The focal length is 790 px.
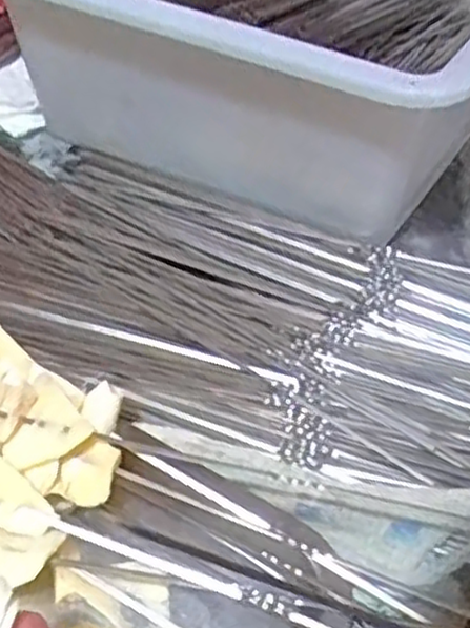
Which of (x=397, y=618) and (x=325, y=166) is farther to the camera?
(x=325, y=166)

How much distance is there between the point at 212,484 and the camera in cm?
35.0

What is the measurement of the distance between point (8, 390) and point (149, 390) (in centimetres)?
7.7

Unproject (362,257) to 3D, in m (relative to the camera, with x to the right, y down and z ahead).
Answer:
(0.077, -0.034, 0.485)

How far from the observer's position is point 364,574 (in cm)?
32.5

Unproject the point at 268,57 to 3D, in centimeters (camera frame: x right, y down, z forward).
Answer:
(1.7, -13.3, 42.1)

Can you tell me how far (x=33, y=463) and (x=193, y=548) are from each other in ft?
0.27

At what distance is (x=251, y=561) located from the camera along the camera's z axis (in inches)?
12.87

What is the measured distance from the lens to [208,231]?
49.7 centimetres

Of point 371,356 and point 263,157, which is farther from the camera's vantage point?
point 263,157

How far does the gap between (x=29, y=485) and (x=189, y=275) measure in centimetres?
17.5

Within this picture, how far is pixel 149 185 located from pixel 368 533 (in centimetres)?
28.5

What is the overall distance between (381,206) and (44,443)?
249mm

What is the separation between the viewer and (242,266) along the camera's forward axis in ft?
1.56

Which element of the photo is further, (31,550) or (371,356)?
(371,356)

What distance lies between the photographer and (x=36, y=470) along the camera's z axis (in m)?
0.35

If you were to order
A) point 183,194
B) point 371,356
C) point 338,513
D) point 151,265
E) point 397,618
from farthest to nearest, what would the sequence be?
point 183,194 > point 151,265 > point 371,356 > point 338,513 > point 397,618

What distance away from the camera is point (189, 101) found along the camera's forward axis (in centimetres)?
49.0

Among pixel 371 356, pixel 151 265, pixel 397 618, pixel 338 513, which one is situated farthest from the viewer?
pixel 151 265

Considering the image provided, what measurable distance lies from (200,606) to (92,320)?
181mm

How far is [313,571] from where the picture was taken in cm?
32.5

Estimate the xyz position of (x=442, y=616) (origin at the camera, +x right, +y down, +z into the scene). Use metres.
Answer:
(0.085, 0.124, 0.315)

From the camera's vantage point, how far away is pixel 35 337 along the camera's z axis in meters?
0.44
